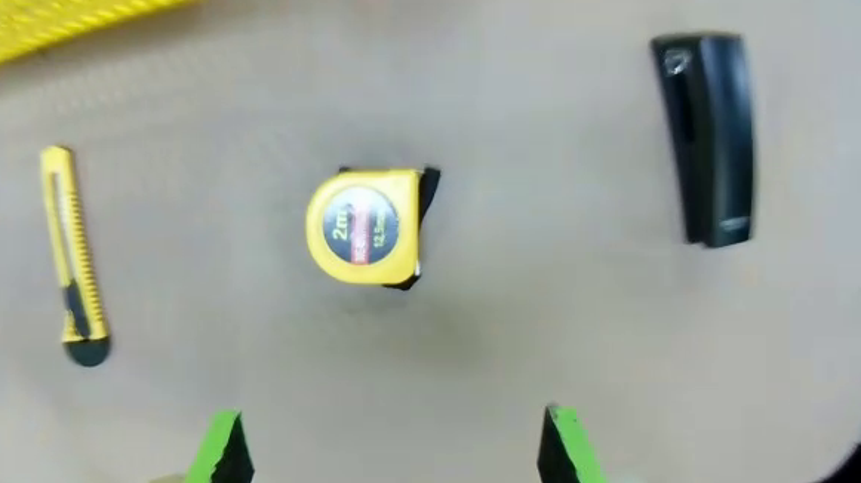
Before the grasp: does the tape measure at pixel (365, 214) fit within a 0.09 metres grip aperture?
Yes

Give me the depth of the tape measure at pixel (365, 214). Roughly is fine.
27 centimetres

